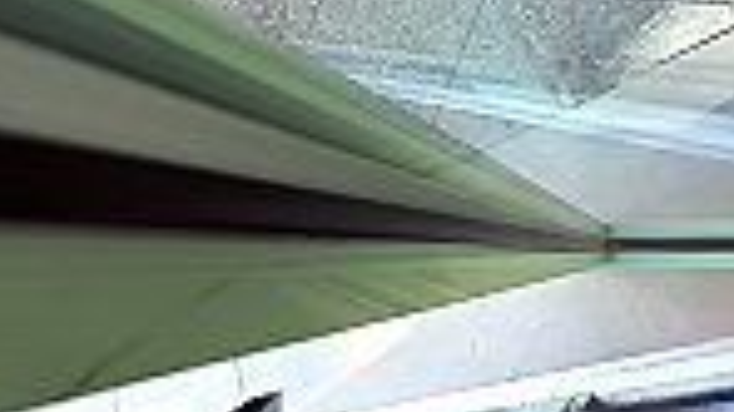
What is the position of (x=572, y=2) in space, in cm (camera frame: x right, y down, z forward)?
(47.0, -46.6, 102.2)

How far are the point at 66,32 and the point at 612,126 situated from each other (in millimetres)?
1093

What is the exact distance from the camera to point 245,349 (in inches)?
6.09

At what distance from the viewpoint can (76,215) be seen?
113 mm

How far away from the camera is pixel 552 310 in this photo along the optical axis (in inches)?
39.25

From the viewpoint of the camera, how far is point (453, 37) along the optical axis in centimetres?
113.9

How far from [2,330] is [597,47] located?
3.793 feet

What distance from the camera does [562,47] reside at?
1.03m

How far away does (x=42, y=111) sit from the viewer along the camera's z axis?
10.6cm

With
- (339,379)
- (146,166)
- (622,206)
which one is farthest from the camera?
(339,379)

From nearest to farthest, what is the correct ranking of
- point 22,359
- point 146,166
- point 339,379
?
1. point 22,359
2. point 146,166
3. point 339,379

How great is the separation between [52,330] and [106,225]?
0.03 m

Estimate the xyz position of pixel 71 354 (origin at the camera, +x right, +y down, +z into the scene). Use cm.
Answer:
(-7.3, 3.7, 11.0)

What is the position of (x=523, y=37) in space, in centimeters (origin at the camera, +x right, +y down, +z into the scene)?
(37.2, -40.3, 106.5)

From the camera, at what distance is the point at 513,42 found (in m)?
1.08

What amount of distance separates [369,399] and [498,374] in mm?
322

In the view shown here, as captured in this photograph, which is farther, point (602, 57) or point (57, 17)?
point (602, 57)

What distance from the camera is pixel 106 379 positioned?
119 mm

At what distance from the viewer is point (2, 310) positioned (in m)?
0.10

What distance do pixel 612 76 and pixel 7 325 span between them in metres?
1.15

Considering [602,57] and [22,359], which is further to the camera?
[602,57]

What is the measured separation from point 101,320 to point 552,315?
3.360ft

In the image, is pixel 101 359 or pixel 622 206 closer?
pixel 101 359
